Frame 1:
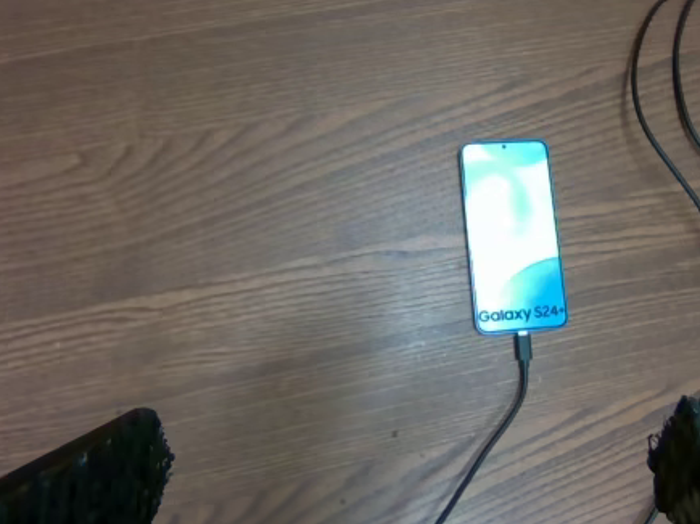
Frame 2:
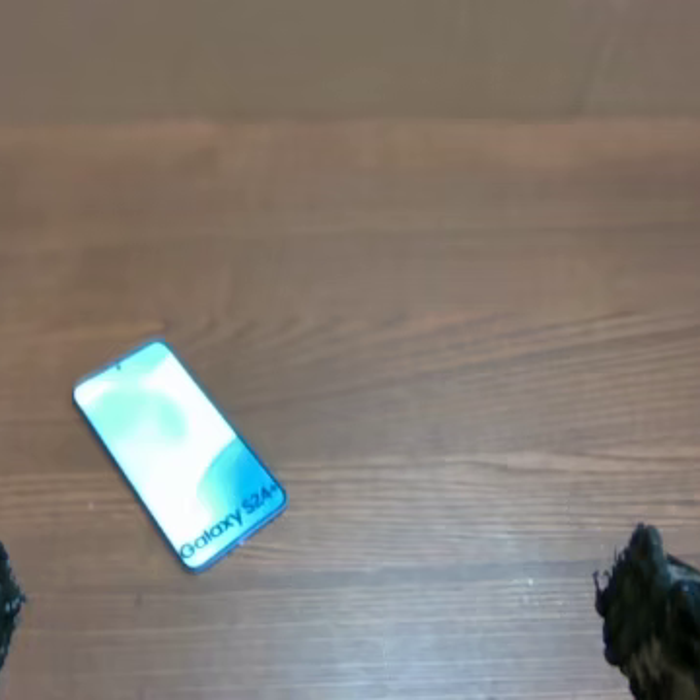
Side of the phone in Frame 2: left.
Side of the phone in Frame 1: right.
